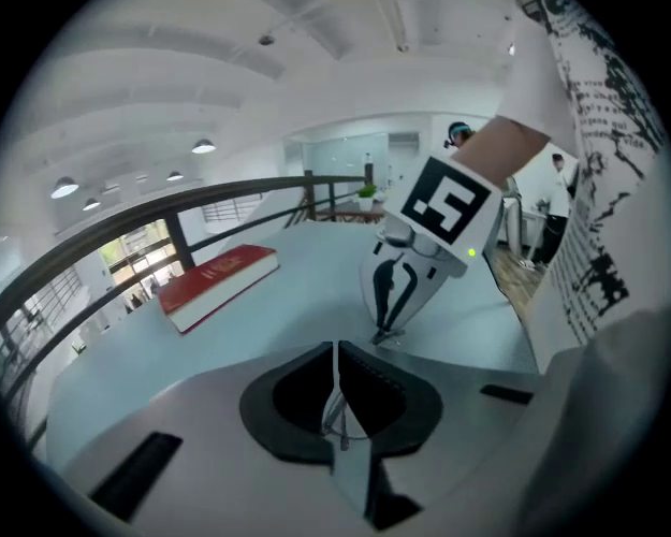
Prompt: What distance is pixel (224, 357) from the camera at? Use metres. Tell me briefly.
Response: That's 0.19 metres.

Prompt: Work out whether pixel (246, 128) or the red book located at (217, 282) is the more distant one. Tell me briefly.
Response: Pixel (246, 128) sits farther back.

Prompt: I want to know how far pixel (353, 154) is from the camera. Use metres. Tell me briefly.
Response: 4.41 metres.

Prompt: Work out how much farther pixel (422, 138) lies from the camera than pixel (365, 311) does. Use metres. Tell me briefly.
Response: Pixel (422, 138) is 2.95 metres farther back.

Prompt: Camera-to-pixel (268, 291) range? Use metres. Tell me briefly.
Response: Somewhere near 0.32 metres.

